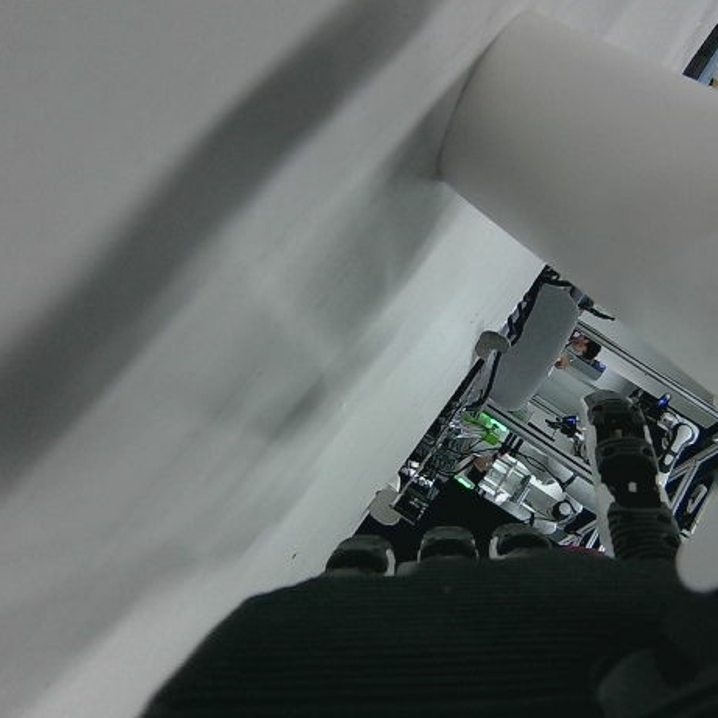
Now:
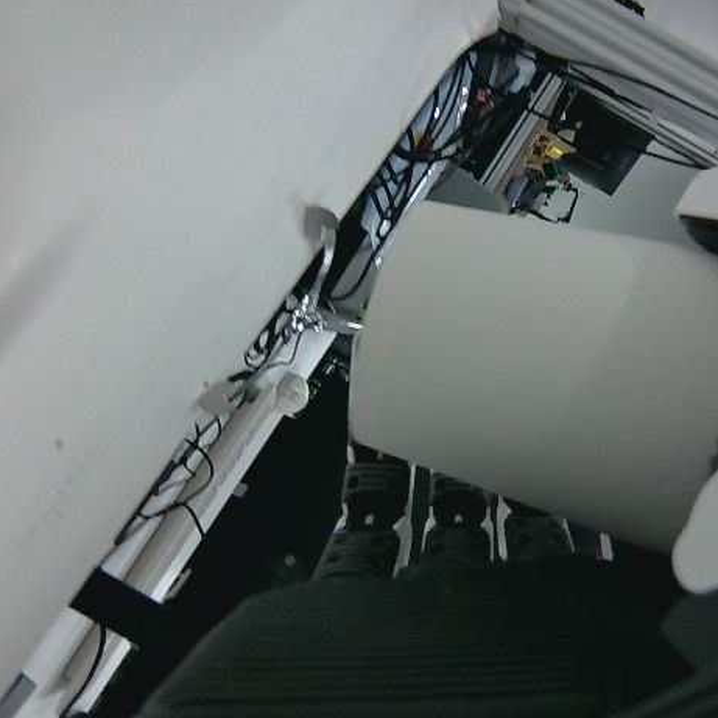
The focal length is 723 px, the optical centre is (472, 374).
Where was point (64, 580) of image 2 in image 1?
hidden
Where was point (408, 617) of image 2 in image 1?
on the gripper
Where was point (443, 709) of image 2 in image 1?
on the gripper
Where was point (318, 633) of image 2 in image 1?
on the gripper
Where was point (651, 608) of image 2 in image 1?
on the gripper
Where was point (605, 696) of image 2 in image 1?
on the gripper
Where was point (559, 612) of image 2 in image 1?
on the gripper
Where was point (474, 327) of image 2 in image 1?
out of view
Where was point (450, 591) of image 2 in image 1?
on the gripper
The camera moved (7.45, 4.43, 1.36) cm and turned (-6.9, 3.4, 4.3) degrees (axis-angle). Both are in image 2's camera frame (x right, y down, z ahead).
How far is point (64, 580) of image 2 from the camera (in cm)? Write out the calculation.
In image 1: hidden, so can't triangulate
Depth by eye ≈ 43.5 cm
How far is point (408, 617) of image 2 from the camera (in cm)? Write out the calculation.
In image 1: it moves with the camera, so can't triangulate
Depth by eye ≈ 9.3 cm
